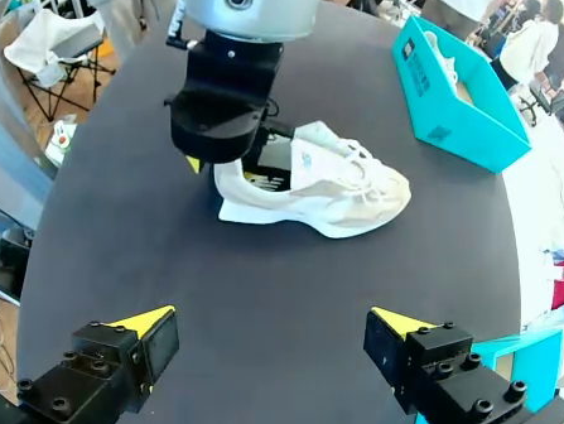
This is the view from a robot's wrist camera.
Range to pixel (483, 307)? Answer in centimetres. 38.5 cm
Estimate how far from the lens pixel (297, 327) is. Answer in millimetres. 322 mm
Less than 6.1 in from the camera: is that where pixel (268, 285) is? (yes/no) no
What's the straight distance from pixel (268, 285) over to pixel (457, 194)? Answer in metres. 0.424 m
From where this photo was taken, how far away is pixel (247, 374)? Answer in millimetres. 289 mm
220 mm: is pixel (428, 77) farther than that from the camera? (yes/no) yes
